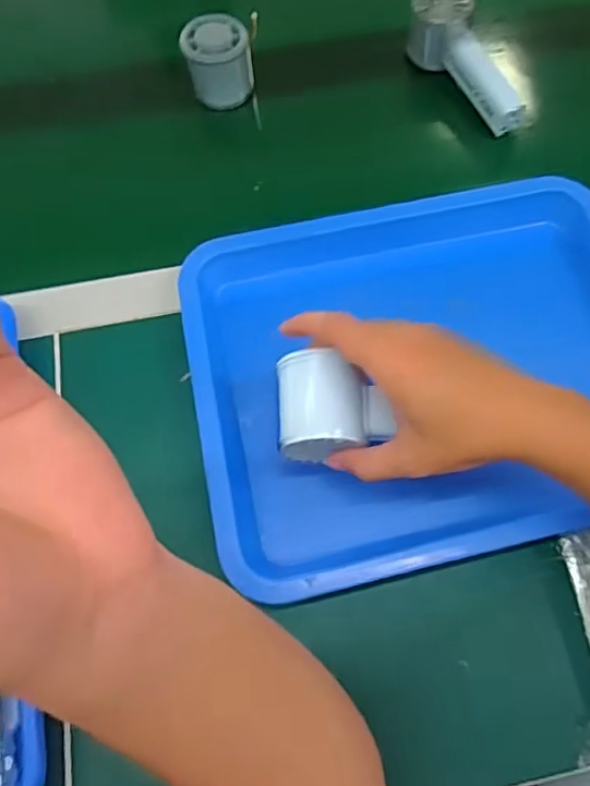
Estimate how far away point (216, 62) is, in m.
0.548
